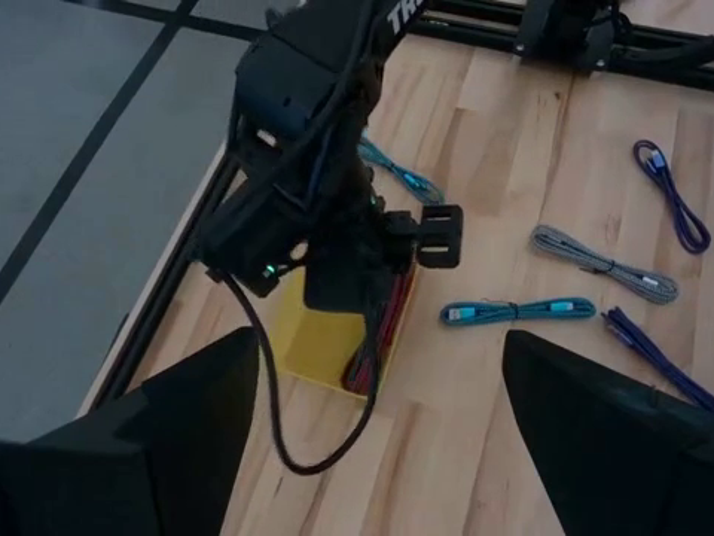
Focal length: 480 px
What depth would a depth sensor at the camera report for point 351,481?
(A) 32.3 cm
(B) 48.6 cm
(C) 109.6 cm
(D) 73.0 cm
B
Could you estimate how far point 5,426 is from the camera?
(A) 274.7 cm
(B) 138.7 cm
B
I need to know: is point 107,247 nearer the camera than point 40,46 is?
(A) Yes
(B) No
A
How much distance lies between point 107,247 and point 40,46, point to point?
(A) 40.4 cm
(B) 66.5 cm
(C) 109.2 cm
(D) 24.6 cm
C
How far from the camera would you say point 304,142 is?
(A) 26.6 cm
(B) 46.5 cm
A
